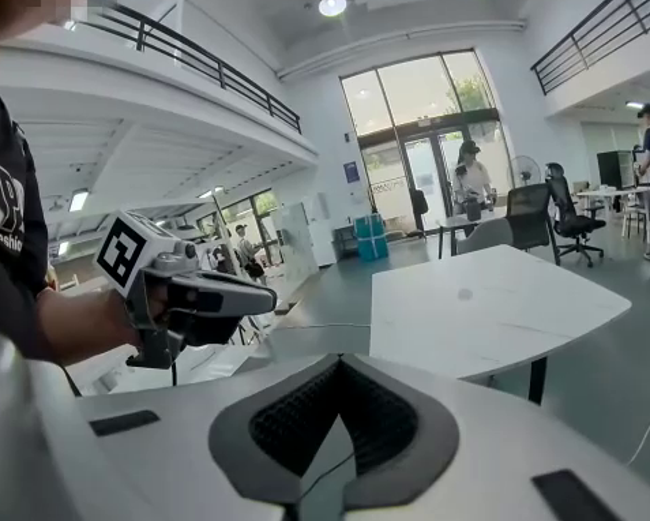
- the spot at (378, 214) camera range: 3.956 m.
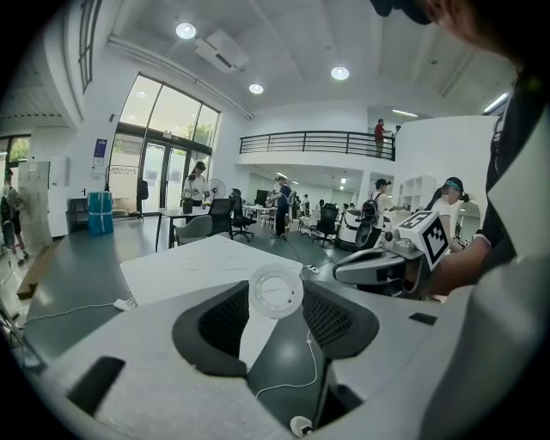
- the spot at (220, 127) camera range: 4.499 m.
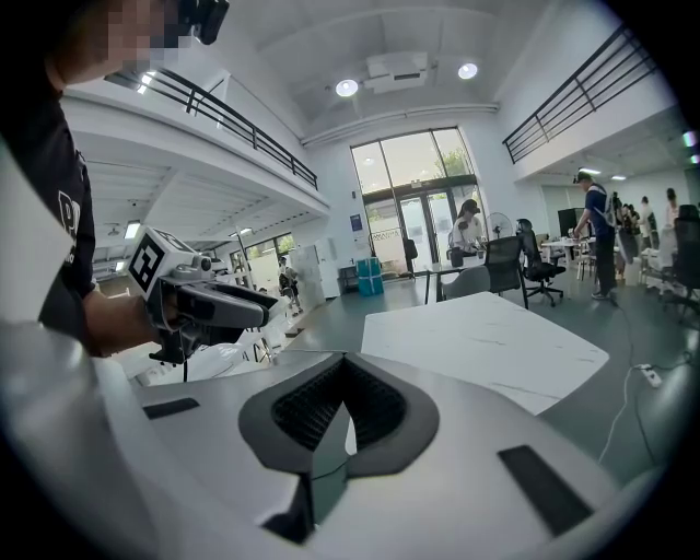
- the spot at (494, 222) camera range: 3.397 m.
